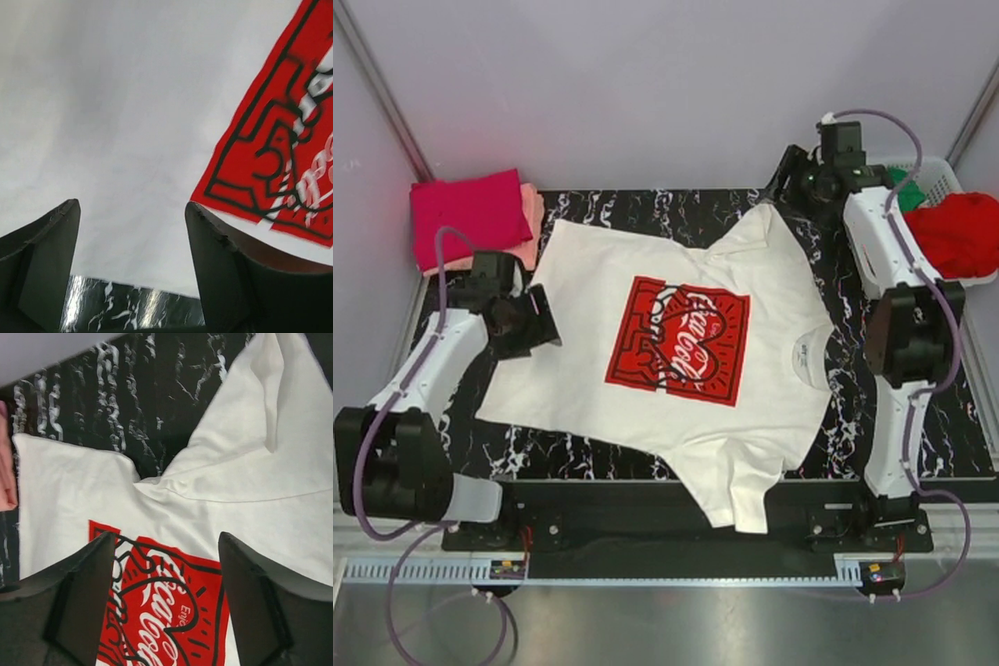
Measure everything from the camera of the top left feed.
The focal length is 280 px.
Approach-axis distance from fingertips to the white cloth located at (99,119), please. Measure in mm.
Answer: It's 105 millimeters.
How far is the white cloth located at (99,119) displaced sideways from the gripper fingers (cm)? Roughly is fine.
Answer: It comes to 3 centimeters left.
